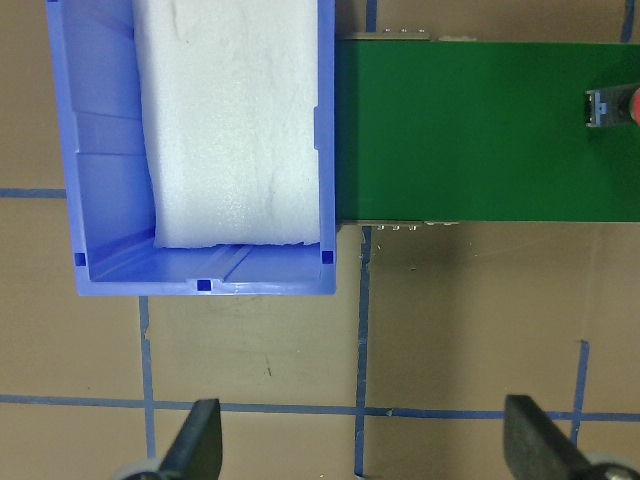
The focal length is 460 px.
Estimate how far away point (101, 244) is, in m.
0.377
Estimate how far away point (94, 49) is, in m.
0.367
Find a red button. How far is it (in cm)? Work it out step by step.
Position in the image: (615, 108)
Opposite edges: (612, 86), (612, 126)
Span in pixels = 126 - 86 = 40 px
Real span ≈ 3.1 cm
Depth = focal length × real span / span in pixels = 460 × 3.1 / 40 = 35.6 cm
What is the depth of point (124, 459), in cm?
54.5
